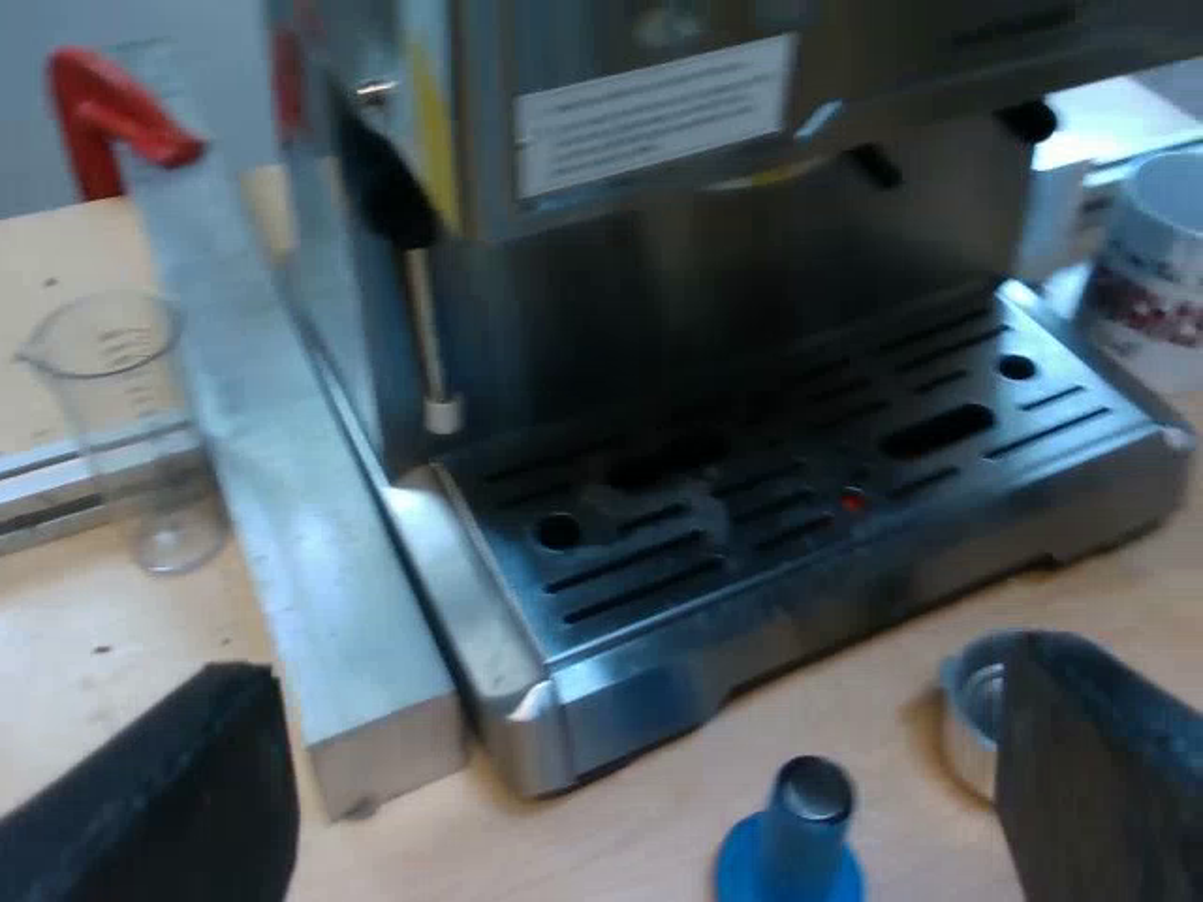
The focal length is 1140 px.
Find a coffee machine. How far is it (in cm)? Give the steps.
Position in the image: (703, 395)
Edge pixels: (335, 397), (1155, 397)
Apparent size = 1155 - 335 = 820 px
Physical size ~ 35.7 cm
Depth = focal length * physical size / apparent size = 1140 * 35.7 / 820 = 49.6 cm
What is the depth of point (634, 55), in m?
0.256
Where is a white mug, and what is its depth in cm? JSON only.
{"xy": [1141, 301], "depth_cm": 55.2}
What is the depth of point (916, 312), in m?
0.535
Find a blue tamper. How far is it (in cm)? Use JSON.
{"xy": [782, 854], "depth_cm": 35.5}
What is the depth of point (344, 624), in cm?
41.1
